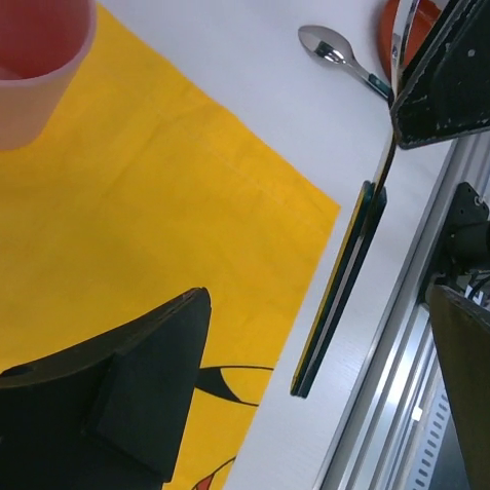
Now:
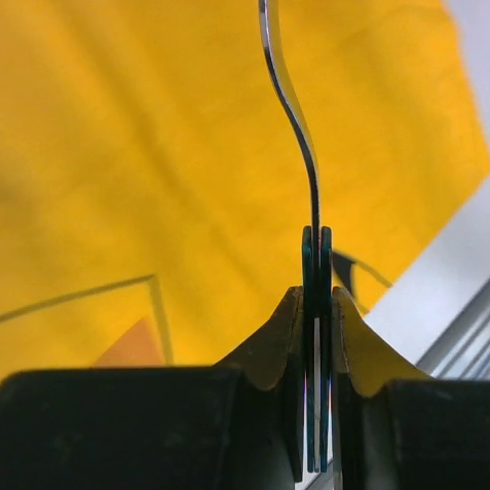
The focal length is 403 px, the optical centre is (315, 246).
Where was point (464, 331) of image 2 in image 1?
[383, 363]
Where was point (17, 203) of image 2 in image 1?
out of view
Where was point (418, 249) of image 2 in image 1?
[288, 320]
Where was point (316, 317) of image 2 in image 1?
moved
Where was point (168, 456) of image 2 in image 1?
on the gripper
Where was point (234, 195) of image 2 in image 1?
hidden
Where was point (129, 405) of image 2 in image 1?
on the gripper
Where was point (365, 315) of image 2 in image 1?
[256, 410]
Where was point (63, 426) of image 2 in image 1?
on the gripper
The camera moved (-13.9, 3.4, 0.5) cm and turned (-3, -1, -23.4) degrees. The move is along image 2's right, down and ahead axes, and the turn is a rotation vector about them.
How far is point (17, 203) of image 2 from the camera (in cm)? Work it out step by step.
In image 1: out of view, so can't triangulate
Estimated depth: about 19.5 cm
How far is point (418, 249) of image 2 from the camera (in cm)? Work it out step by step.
In image 1: (288, 320)
Lens distortion: small
Without the rotation = (288, 320) rotated by (3, 1, 23.4) degrees = (272, 284)
Parallax in x = 272 - 418 = -146 px
Pixels from centre = 272 - 315 = -43 px
Depth = (focal length * move right - pixels from centre * move ahead) / parallax = (403 * (-13.9) - (-43) * 0.5) / (-146) = (-5601.7 - (-21.5)) / (-146) = -5580.2 / (-146) = 38.2 cm
